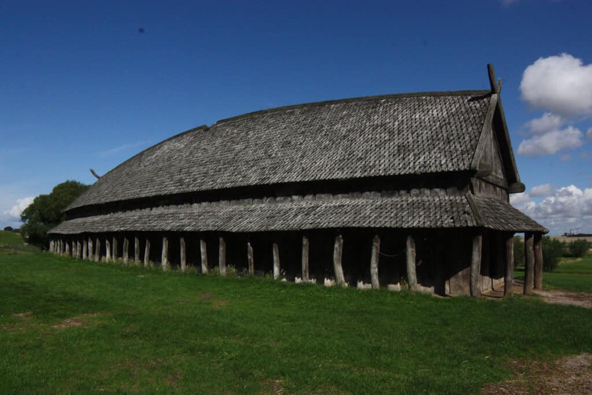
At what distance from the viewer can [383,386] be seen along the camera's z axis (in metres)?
7.05

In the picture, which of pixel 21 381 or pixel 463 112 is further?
pixel 463 112

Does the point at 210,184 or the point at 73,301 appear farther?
the point at 210,184

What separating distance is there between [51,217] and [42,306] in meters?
55.1

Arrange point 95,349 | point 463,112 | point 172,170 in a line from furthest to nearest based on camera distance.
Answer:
1. point 172,170
2. point 463,112
3. point 95,349

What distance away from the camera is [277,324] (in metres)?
11.2

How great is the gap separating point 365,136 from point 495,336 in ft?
41.5

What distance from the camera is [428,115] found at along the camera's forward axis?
799 inches

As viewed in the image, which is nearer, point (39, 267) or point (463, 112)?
point (463, 112)

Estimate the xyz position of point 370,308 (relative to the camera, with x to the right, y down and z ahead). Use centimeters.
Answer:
(216, 320, 1311)

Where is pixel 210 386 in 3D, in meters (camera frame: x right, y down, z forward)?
(-1.32, 2.92, 7.05)

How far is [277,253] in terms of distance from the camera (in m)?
19.2

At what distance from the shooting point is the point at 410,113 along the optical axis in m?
21.3

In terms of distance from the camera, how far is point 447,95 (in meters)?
21.2

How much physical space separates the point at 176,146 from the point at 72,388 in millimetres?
27464

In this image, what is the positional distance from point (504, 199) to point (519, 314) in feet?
35.3

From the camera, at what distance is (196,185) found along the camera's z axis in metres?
24.9

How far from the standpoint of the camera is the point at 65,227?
126ft

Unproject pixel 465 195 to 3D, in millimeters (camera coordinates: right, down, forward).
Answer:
(6039, -62, 16203)

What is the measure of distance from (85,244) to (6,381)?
2940 centimetres

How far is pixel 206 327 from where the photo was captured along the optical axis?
424 inches

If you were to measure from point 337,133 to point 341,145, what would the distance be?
4.82 ft

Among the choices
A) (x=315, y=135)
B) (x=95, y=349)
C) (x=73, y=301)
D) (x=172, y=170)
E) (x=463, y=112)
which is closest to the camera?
(x=95, y=349)
